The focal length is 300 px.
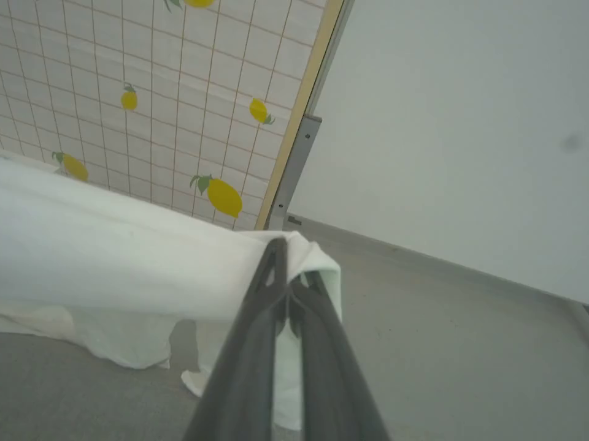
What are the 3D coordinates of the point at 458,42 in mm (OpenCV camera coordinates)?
(319, -347, 592)

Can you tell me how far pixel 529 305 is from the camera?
105.6 centimetres

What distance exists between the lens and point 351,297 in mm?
848

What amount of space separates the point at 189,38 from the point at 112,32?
0.130 metres

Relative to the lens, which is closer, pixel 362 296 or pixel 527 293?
pixel 362 296

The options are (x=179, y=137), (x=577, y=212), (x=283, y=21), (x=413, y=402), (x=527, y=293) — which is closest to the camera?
(x=283, y=21)

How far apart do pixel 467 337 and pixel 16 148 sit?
4.048 feet

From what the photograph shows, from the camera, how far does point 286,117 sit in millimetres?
526

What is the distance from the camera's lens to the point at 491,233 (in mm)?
885

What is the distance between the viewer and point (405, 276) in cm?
98.0

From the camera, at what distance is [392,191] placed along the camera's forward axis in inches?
32.35

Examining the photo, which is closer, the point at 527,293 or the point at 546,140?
the point at 546,140

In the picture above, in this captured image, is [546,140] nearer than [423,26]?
No

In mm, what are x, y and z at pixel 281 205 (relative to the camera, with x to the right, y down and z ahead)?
(-37, -42, 839)

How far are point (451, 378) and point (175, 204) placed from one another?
0.792 metres

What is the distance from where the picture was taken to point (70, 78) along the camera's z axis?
19.94 inches

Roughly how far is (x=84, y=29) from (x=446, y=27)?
0.645 m

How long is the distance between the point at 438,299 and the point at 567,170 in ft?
1.546

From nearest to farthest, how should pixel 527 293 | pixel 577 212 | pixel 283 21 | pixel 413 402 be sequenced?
pixel 283 21 → pixel 413 402 → pixel 577 212 → pixel 527 293

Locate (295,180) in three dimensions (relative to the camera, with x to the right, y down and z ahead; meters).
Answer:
(0.002, -0.106, 0.799)

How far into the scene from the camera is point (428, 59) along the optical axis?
0.614m

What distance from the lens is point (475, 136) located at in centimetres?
70.8

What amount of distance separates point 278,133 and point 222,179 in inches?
6.26
